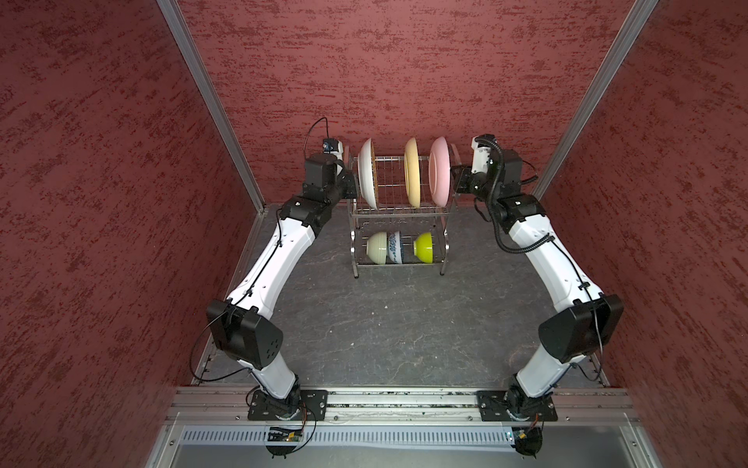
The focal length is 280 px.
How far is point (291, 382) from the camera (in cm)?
65.0
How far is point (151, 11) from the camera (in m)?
0.686
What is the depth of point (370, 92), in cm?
88.0
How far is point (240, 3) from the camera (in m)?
0.716
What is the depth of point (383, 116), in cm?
94.0
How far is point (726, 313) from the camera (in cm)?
55.4
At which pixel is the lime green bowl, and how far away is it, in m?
(423, 245), 0.935 m
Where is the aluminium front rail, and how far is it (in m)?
(369, 418), 0.745 m
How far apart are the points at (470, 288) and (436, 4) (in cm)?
83.5
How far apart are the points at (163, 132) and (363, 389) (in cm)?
86.3
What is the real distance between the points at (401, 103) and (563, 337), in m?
0.773
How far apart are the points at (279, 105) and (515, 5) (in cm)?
72.1
